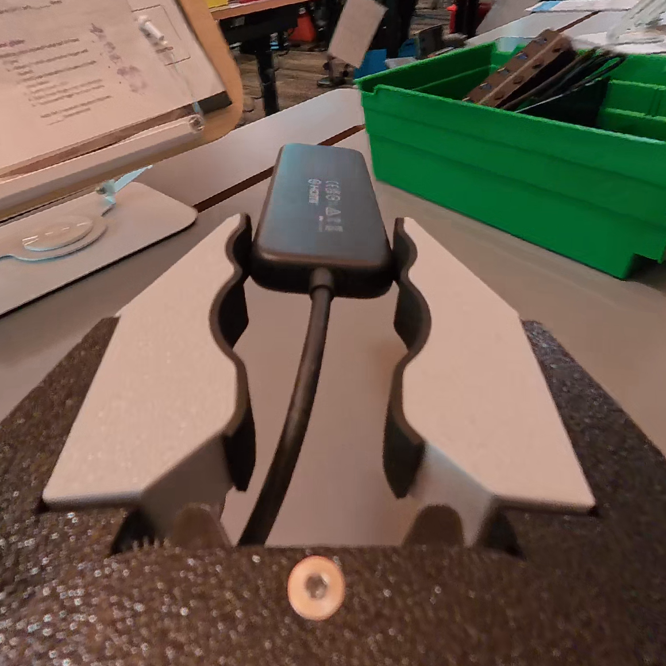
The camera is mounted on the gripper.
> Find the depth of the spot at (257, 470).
approximately 24.4cm
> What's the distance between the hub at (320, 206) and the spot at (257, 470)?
approximately 15.2cm
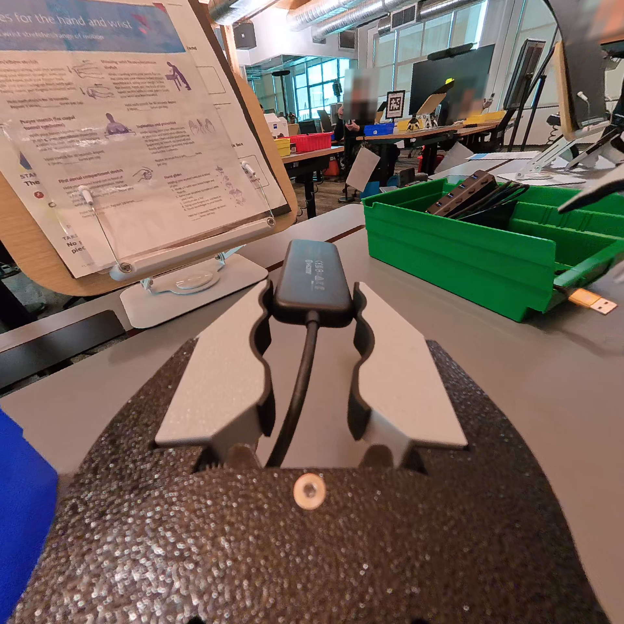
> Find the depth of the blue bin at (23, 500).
approximately 16.4cm
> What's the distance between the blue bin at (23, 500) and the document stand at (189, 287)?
approximately 32.0cm
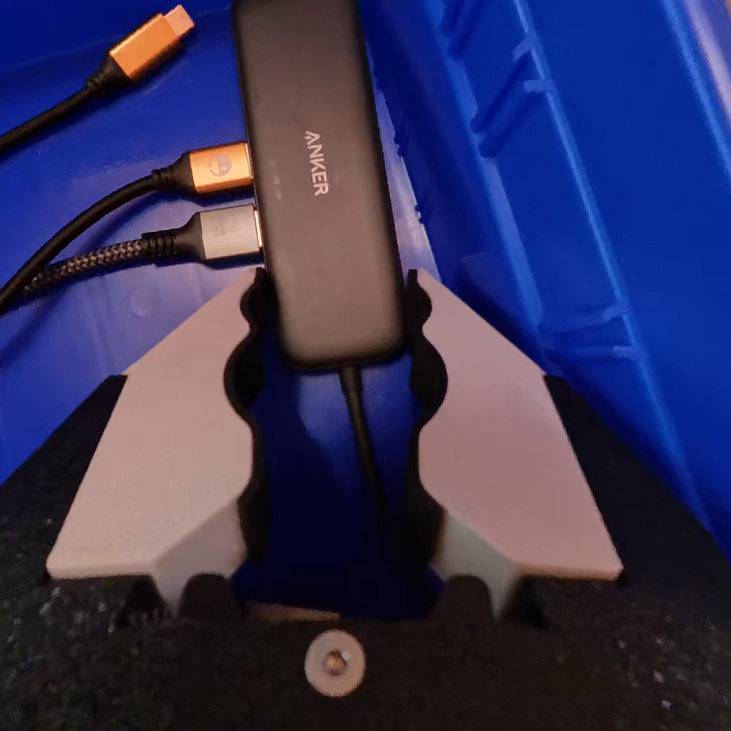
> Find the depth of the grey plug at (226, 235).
approximately 14.0cm
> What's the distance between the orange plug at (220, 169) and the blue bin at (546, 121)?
approximately 9.6cm
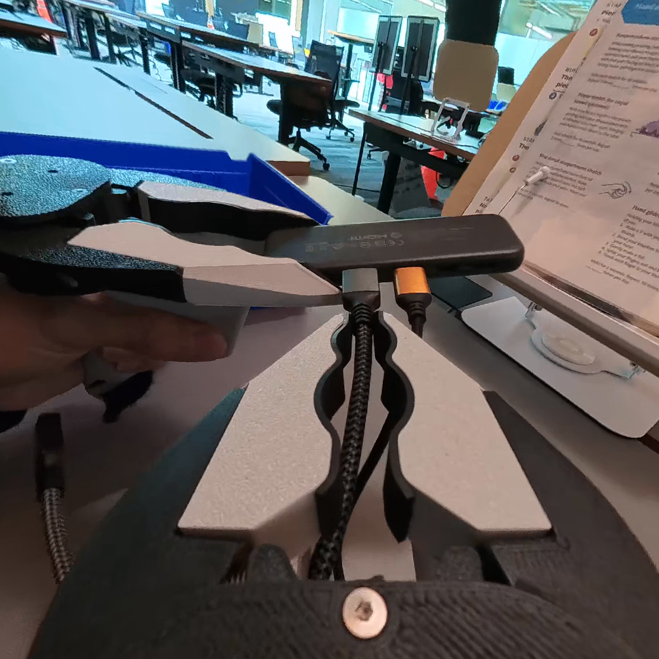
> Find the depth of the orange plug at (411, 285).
approximately 15.6cm
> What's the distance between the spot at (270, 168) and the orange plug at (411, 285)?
approximately 36.7cm
